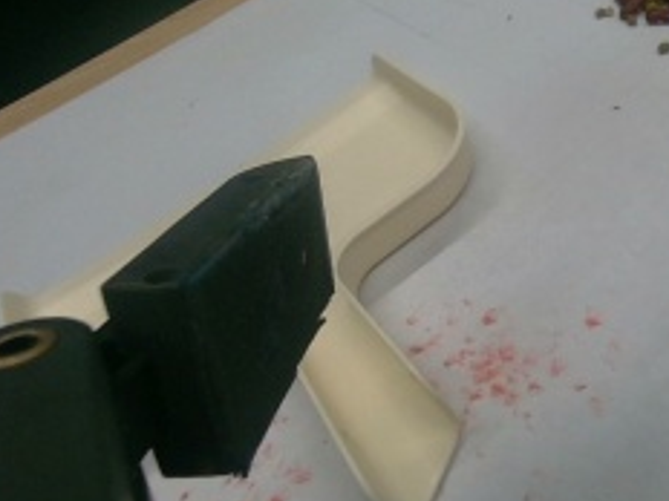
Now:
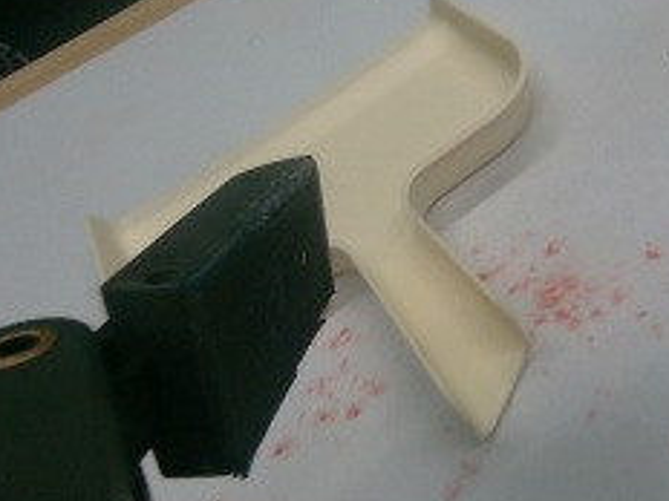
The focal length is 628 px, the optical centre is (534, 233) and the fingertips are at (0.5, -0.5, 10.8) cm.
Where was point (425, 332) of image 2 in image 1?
[349, 415]
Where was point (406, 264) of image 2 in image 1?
[334, 340]
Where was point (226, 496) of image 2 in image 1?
out of view
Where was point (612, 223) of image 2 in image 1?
[551, 288]
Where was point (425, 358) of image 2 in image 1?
[345, 445]
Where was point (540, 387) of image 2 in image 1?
[474, 470]
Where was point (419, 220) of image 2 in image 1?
[349, 292]
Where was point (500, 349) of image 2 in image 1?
[431, 430]
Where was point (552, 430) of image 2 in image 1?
out of view
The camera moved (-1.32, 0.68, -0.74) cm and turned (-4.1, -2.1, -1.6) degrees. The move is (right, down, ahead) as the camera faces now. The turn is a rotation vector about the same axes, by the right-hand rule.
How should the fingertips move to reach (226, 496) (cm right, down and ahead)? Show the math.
Match in image 1: out of view, so can't triangulate
Depth by eye ≈ 18.2 cm
Right of the camera = (x - centre x) * depth / focal length = (226 - 534) * 18.2 / 628 = -8.9 cm
Down from the camera = (y - centre y) * depth / focal length = (496 - 233) * 18.2 / 628 = 7.6 cm
From the fingertips = (right, down, depth) - fingertips = (-8.9, 7.6, 18.2) - (0.5, -0.5, 10.8) = (-9.4, 8.1, 7.4) cm
Between the fingers? no
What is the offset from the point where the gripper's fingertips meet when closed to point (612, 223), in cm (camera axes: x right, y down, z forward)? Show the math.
Match in image 1: (551, 288)
Lens distortion: small
Without the rotation = (551, 288) rotated by (4.1, 2.1, 1.6) degrees = (573, 244)
Parallax in x = 573 - 612 = -39 px
Pixels from centre = 573 - 534 = 39 px
Depth = (focal length * move right - pixels from centre * move ahead) / parallax = (628 * (-1.32) - 39 * (-0.74)) / (-39) = (-828.96 - (-28.86)) / (-39) = -800.1 / (-39) = 20.5 cm
Right of the camera = (x - centre x) * depth / focal length = (612 - 534) * 20.5 / 628 = 2.5 cm
Down from the camera = (y - centre y) * depth / focal length = (223 - 233) * 20.5 / 628 = -0.3 cm
From the fingertips = (right, down, depth) - fingertips = (2.5, -0.3, 20.5) - (0.5, -0.5, 10.8) = (2.0, 0.2, 9.7) cm
Between the fingers? no
